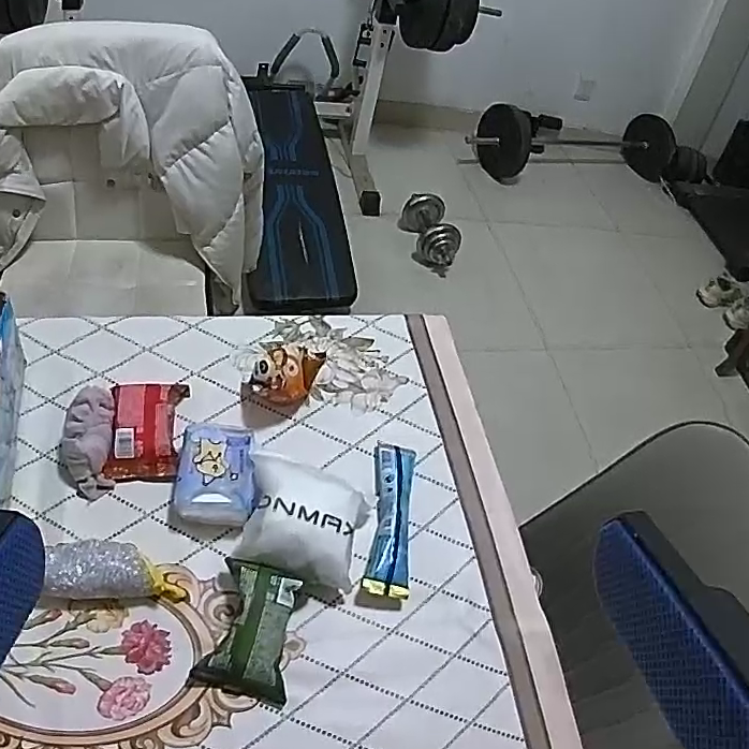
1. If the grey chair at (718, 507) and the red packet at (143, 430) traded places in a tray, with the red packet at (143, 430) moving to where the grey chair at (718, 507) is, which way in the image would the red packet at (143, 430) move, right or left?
right
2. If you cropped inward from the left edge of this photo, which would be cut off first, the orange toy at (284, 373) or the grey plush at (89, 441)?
the grey plush
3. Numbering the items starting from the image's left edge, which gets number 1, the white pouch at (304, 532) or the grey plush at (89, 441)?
the grey plush
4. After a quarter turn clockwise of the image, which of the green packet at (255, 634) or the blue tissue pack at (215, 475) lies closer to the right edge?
the blue tissue pack
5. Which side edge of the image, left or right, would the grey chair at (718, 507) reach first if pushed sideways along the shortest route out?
right
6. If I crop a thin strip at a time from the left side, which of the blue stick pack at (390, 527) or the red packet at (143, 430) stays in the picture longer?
the blue stick pack
